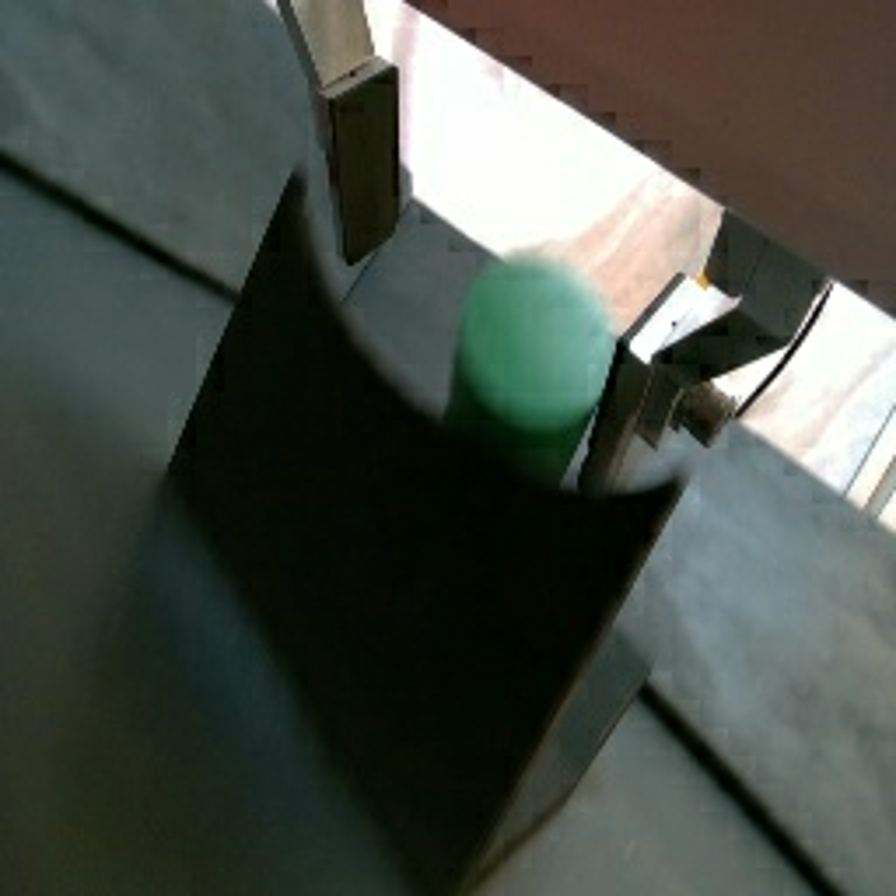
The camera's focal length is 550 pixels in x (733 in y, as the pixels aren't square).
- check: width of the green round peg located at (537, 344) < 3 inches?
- yes
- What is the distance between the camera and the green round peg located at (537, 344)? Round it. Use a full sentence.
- The green round peg located at (537, 344) is at a depth of 0.11 meters.
